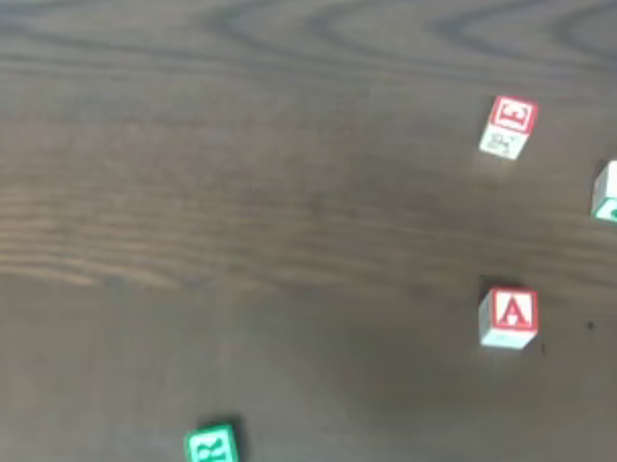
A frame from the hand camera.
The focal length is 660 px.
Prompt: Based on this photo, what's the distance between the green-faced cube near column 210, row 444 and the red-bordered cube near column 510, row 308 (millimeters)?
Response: About 213 mm, straight-line.

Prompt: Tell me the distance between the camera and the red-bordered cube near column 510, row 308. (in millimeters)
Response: Somewhere near 432 mm.

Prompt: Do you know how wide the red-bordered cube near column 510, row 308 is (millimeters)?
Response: Probably around 36 mm.

